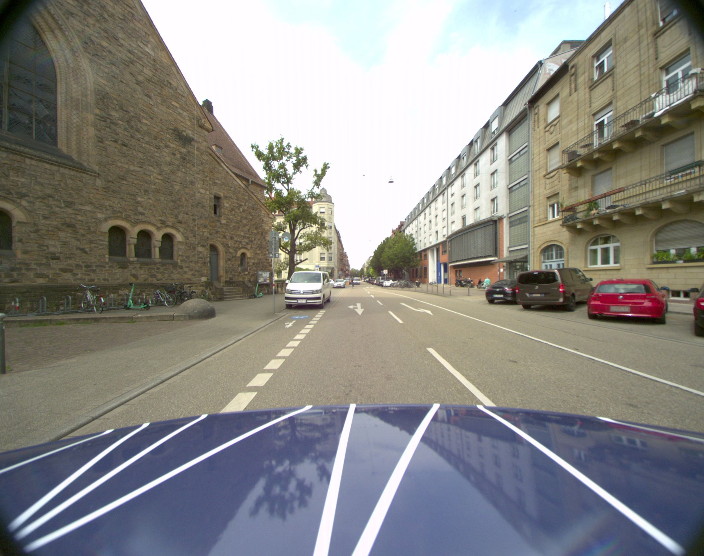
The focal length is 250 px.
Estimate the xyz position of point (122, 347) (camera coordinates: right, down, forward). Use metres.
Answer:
(-5.50, 1.59, 5.89)

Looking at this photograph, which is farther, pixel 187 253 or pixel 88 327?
pixel 187 253

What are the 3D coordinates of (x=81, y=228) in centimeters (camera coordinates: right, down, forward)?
(-1116, -212, 1014)

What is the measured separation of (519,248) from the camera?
2224 centimetres

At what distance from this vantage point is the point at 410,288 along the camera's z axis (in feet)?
116

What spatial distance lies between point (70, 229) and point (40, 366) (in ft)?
27.7

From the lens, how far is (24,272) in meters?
8.84

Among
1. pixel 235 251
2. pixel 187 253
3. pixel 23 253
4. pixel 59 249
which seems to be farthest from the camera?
pixel 235 251

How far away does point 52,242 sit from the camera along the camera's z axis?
9437 millimetres

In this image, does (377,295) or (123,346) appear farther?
(377,295)

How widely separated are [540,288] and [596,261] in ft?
26.9

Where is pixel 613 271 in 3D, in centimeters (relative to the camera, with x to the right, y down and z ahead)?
(1424, -48, 1351)

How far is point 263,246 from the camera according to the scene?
67.2ft

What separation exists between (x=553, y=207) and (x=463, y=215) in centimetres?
1486

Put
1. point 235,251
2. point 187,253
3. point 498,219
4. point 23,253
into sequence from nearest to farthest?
point 23,253
point 187,253
point 235,251
point 498,219

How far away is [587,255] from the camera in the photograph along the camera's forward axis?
15.2 metres

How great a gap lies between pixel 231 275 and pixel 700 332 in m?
20.9

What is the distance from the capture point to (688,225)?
10.6 meters

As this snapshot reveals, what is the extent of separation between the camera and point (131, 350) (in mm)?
5662

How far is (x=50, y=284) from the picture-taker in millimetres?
9389

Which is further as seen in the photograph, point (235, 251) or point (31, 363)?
point (235, 251)

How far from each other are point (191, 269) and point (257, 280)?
593cm

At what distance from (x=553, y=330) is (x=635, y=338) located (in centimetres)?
178
